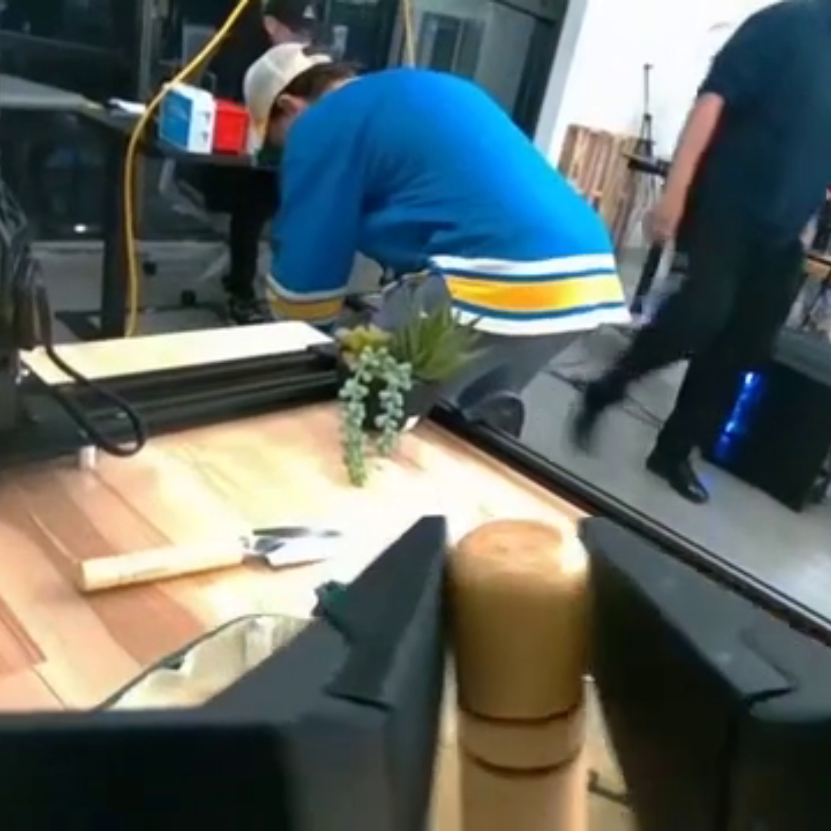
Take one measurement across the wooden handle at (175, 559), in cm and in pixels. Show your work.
Physical size ~ 9.8 cm
Edge pixels: (76, 578), (246, 547)
Apparent size = sqrt((246 - 76)**2 + (578 - 547)**2) = 173 px
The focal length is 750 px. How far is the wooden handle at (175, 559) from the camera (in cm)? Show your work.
Depth = focal length * physical size / apparent size = 750 * 9.8 / 173 = 42.5 cm
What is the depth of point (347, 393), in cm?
63.5
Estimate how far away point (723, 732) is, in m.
0.063
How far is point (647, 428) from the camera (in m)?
3.092
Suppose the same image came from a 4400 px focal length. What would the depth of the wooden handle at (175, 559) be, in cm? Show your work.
Depth = focal length * physical size / apparent size = 4400 * 9.8 / 173 = 249.2 cm
